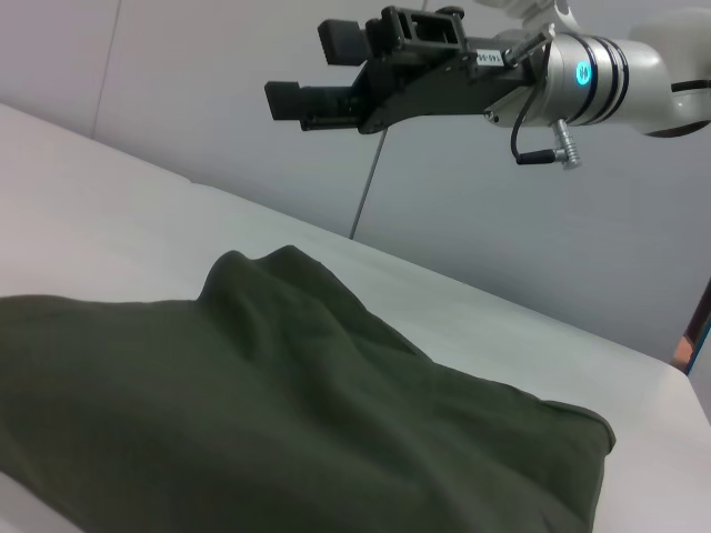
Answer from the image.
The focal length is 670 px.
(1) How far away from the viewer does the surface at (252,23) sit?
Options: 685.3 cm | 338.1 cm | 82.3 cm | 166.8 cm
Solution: 82.3 cm
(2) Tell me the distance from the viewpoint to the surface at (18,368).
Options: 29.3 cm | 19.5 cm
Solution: 29.3 cm
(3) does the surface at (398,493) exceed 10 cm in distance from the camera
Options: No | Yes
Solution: Yes
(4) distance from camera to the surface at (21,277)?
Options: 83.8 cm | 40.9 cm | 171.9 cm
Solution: 40.9 cm
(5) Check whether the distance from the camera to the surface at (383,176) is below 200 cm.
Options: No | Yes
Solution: Yes
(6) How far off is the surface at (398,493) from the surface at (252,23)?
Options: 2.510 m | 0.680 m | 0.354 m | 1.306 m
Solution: 0.680 m
